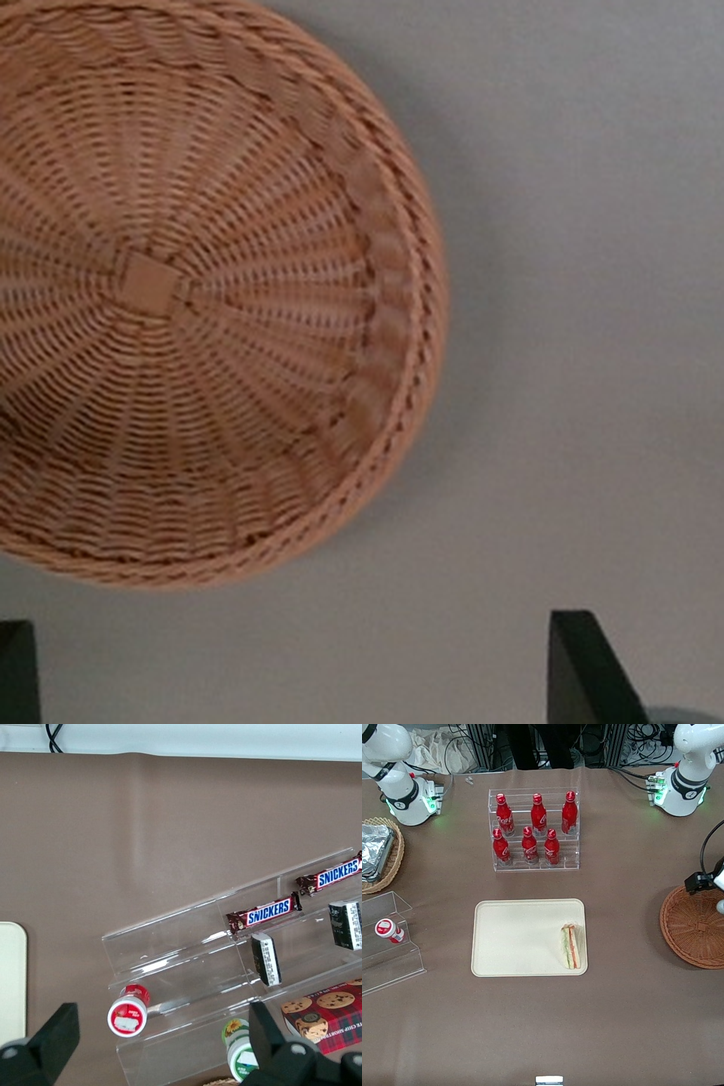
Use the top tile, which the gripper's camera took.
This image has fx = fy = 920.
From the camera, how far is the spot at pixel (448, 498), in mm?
509
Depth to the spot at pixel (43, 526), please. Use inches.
18.8
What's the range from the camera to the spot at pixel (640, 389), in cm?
48.6
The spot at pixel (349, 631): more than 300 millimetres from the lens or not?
yes
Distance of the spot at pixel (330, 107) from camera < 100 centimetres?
yes
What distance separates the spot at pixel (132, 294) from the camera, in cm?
47.0
